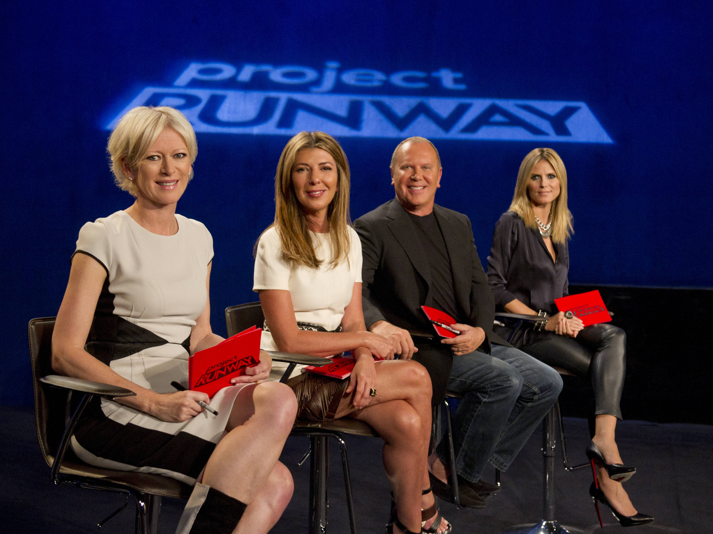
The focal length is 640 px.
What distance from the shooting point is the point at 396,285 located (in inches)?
95.4

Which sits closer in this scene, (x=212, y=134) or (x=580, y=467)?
(x=580, y=467)

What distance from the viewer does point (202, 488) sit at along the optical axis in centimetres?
140

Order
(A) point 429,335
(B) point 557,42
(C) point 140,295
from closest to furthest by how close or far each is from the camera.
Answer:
1. (C) point 140,295
2. (A) point 429,335
3. (B) point 557,42

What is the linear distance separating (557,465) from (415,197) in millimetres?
1696

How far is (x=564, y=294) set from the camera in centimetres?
304

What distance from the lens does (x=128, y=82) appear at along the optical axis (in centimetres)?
424

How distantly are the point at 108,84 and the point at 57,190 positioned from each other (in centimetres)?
78

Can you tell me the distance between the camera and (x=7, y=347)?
4.22 meters

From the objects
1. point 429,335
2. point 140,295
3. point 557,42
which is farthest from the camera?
point 557,42

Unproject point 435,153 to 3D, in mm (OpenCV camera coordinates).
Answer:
(317, -458, 2584)

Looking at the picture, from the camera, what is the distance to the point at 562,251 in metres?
2.95

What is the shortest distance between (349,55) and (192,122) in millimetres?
1121

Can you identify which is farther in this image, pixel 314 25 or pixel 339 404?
pixel 314 25

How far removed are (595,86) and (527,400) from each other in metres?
2.59

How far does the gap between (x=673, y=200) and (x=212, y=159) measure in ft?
9.83

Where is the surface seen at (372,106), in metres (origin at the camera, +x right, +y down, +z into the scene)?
(0.10, -1.05, 4.22)

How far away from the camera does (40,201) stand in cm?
421

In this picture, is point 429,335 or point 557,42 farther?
point 557,42

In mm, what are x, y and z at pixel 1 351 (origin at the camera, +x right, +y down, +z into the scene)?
(-2344, 559, 4215)

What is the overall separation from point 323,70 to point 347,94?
0.75 ft

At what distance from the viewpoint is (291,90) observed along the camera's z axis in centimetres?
424

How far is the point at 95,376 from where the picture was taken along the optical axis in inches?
59.2
